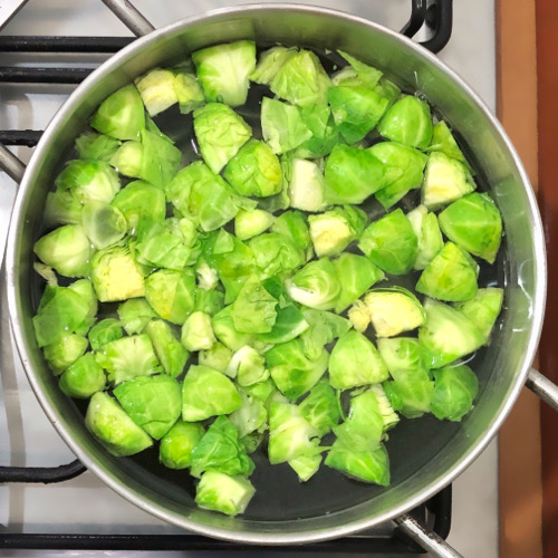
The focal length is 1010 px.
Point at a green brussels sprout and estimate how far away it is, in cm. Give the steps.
Position in the image: (202, 196)
Opposite edges: (175, 175), (232, 218)
Span in pixels = sqrt((232 - 175)^2 + (218 - 175)^2) = 71 px
Physical span: about 3.4 cm
Distance = focal length * physical span / span in pixels = 1010 * 3.4 / 71 = 48.4 cm
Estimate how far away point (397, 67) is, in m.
0.490
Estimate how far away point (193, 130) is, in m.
0.496
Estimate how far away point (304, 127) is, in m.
0.494
